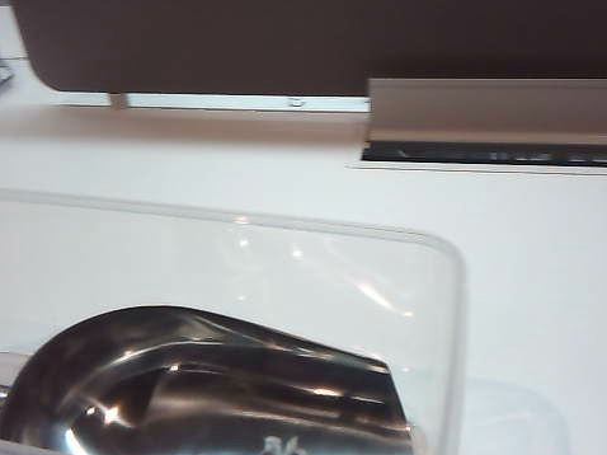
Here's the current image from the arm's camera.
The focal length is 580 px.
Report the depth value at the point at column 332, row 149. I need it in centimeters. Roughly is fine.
60
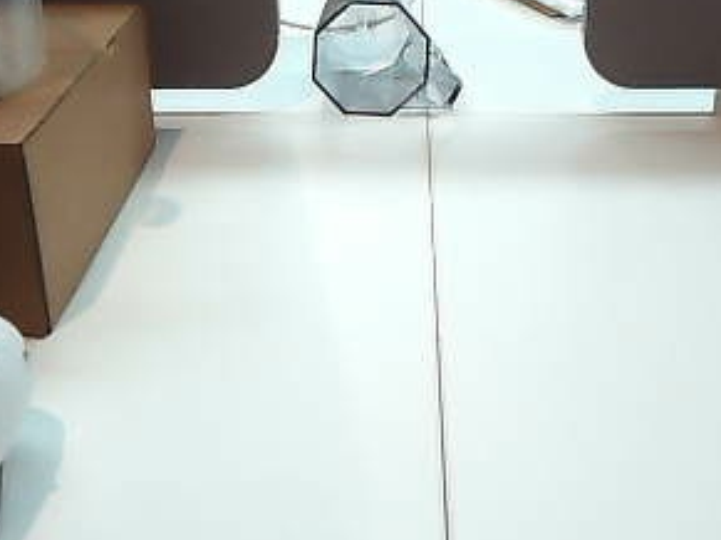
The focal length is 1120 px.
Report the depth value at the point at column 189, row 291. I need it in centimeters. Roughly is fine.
54
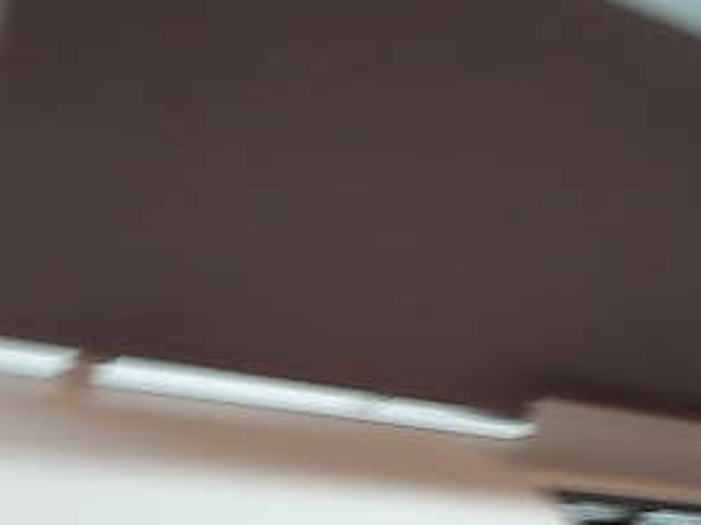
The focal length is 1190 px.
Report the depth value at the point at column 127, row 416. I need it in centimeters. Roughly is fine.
78
